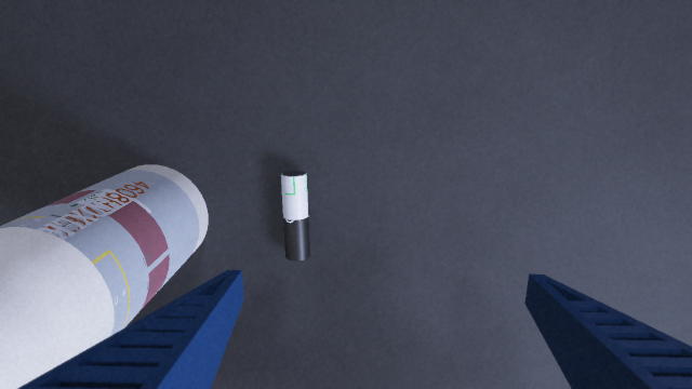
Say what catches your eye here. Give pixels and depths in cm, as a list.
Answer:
- bottle (91, 265): 16.1 cm
- battery (295, 215): 24.9 cm

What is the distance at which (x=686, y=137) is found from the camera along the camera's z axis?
243 millimetres

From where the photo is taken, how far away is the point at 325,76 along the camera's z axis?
0.24 m

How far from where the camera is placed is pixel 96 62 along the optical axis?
0.804ft

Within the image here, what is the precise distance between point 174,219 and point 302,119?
0.279ft

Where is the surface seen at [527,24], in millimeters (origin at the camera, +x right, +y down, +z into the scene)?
(92, -87, 230)

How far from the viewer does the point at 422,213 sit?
26.1 centimetres

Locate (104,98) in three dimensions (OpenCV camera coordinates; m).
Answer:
(-0.134, -0.053, 0.250)

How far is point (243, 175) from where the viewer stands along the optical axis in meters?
0.26

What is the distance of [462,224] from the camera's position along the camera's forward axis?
262 mm

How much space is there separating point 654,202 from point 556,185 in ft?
0.18

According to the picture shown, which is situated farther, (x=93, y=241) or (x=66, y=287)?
(x=93, y=241)

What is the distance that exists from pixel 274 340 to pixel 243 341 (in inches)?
0.78

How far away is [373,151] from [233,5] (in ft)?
0.35

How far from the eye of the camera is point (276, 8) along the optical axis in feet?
0.77

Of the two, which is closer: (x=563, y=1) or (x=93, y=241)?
(x=93, y=241)

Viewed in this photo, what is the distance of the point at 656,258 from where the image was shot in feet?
0.86
